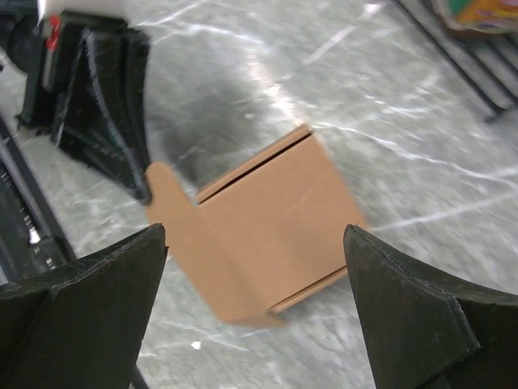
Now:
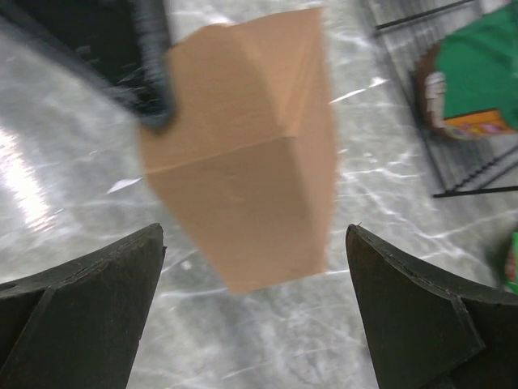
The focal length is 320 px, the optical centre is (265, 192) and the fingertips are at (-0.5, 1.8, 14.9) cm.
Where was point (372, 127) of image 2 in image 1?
[371, 64]
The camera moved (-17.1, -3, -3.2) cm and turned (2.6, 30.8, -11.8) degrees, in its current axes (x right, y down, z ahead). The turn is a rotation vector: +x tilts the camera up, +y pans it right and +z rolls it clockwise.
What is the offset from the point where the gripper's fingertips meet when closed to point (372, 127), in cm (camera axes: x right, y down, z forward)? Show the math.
Same point in image 1: (371, 64)
Lens distortion: small
Corrected for the turn = (371, 64) rotated by (-2.6, -30.8, 11.8) degrees = (216, 92)
Shift in x = 216 - 372 = -156 px
Pixels from centre = 216 - 265 = -49 px
Depth = (focal length · move right - pixels from centre · move ahead) / shift = (320 · (-17.1) - (-49) · (-3.2)) / (-156) = (-5472 - 156.8) / (-156) = -5628.8 / (-156) = 36.1 cm
Right of the camera = (x - centre x) · depth / focal length = (372 - 265) · 36.1 / 320 = 12.1 cm
Down from the camera = (y - centre y) · depth / focal length = (127 - 192) · 36.1 / 320 = -7.3 cm
From the fingertips = (right, down, depth) - fingertips = (12.1, -7.3, 36.1) - (-0.5, 1.8, 14.9) = (12.6, -9.1, 21.2) cm
Between the fingers? no
